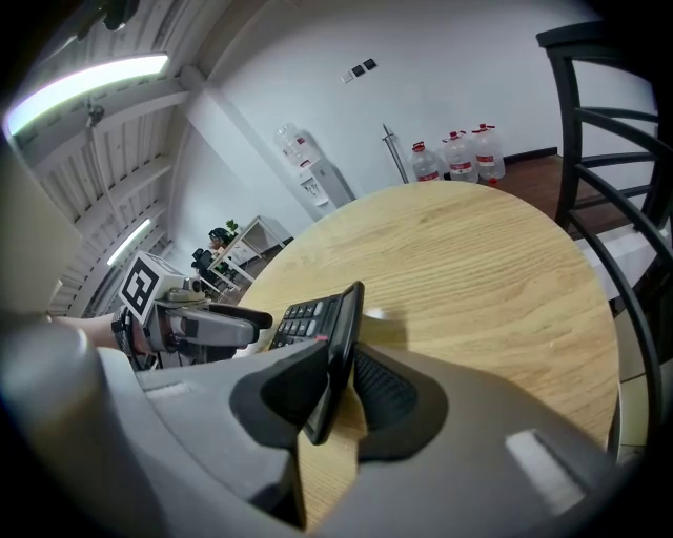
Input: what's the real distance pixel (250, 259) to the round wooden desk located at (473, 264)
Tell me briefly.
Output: Around 155.3 in, point to point.
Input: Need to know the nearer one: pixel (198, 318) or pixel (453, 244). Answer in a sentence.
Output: I'd say pixel (198, 318).
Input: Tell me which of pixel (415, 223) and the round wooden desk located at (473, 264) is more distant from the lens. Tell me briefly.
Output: Pixel (415, 223), I'd say.
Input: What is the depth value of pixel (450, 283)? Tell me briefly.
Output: Roughly 5.2 in from the viewpoint.
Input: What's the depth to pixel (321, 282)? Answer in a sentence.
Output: The camera is 9.7 in from pixel (321, 282).
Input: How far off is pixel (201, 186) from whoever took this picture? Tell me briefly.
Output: About 79.7 in from the camera.
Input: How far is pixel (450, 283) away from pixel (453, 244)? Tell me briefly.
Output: Best guess: 2.0 in.
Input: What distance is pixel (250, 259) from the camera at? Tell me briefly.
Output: 133.7 in from the camera.
